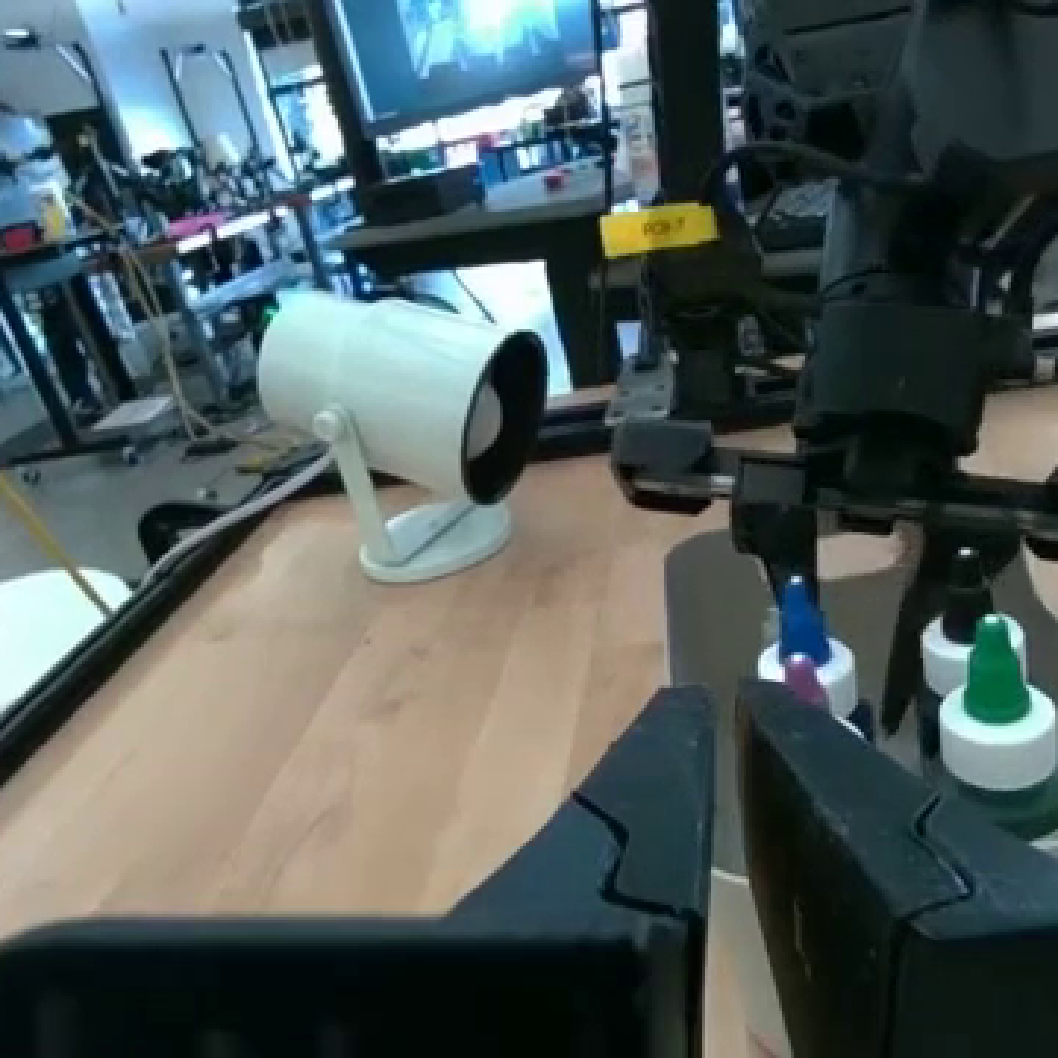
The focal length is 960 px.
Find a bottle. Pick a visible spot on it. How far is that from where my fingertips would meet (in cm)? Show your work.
Where the fingertips would meet: pixel (713, 706), depth: about 11.0 cm
Bottle: pixel (1000, 739), depth: about 23.2 cm
Ahead = object depth - fingertip depth = 23.2 - 11.0 = 12.2 cm
Right of the fingertips: about 8.2 cm
Down from the fingertips: about 3.0 cm
Total distance = sqrt(ahead^2 + right^2 + down^2) = sqrt(12.2^2 + 8.2^2 + 3.0^2) = 15.0 cm
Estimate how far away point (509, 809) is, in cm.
40.1
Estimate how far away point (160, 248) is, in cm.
410.3
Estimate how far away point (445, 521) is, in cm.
65.1
